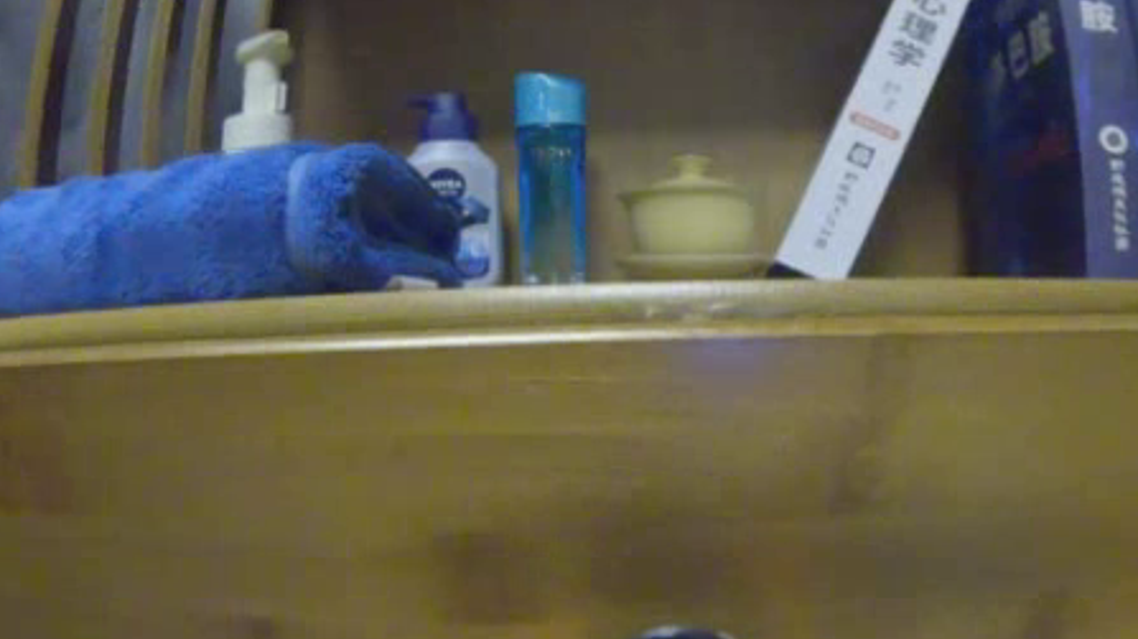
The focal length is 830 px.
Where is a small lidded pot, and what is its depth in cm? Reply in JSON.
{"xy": [691, 215], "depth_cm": 41.4}
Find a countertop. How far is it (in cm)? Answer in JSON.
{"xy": [673, 311], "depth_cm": 17.1}
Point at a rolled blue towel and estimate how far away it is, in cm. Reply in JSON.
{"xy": [199, 227], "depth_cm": 22.6}
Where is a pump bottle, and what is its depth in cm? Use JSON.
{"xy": [260, 95], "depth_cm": 41.4}
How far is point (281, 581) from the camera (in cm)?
16.7
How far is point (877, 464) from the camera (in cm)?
17.1
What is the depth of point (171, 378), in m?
0.16
